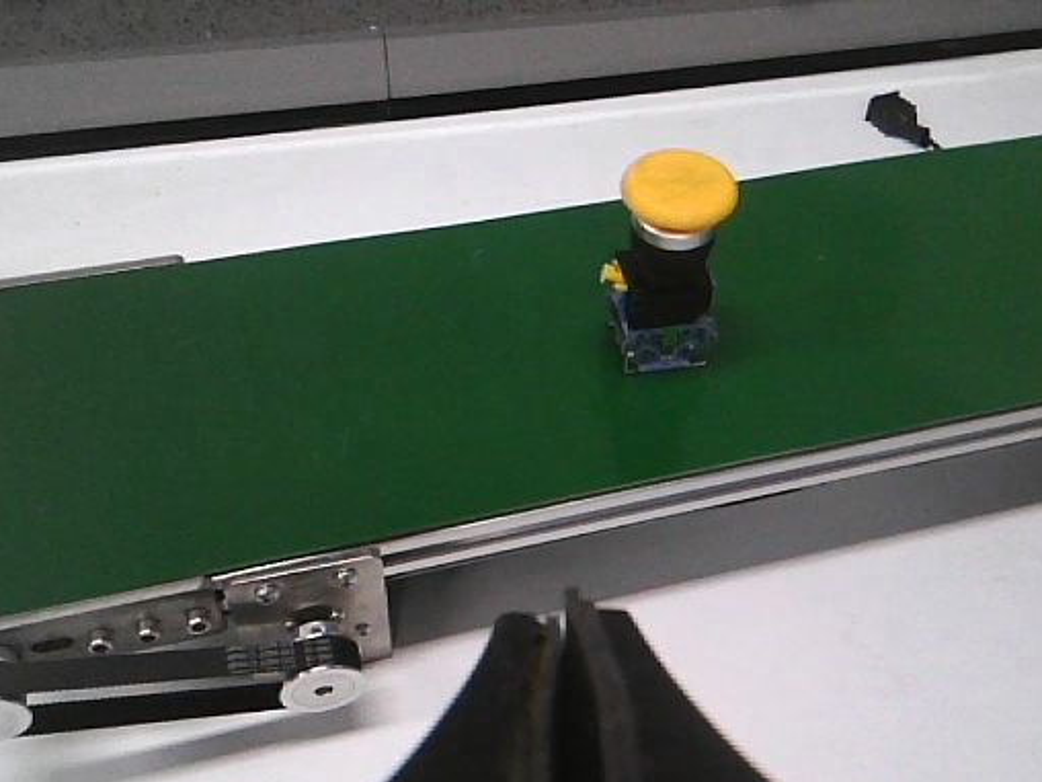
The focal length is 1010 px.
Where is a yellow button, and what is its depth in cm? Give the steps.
Position in the image: (675, 189)
Endpoints: (622, 190), (737, 190)
Span in the image = 737 - 622 = 115 px
Real span ≈ 3.8 cm
Distance = focal length × real span / span in the image = 1010 × 3.8 / 115 = 33.4 cm
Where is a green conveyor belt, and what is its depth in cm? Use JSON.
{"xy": [193, 419], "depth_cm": 35.8}
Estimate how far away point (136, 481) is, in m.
0.34
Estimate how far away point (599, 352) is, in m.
0.39
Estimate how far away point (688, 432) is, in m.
0.36
